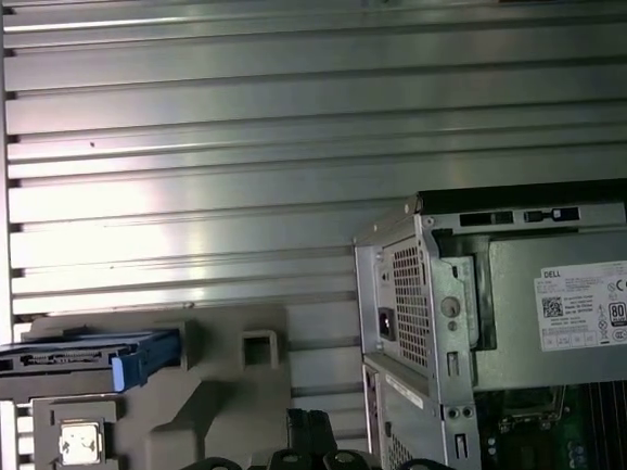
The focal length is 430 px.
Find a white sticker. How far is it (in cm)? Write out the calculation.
Location: (579, 299)
Edges: (579, 265), (586, 348)
Size in pixels = sqrt((586 - 579)**2 + (348 - 265)**2) = 83 px
Physical size ~ 4.3 cm
Depth = focal length * physical size / size in pixels = 430 * 4.3 / 83 = 22.3 cm
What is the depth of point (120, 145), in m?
0.378
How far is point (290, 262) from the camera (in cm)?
37.6
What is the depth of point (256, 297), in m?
0.373
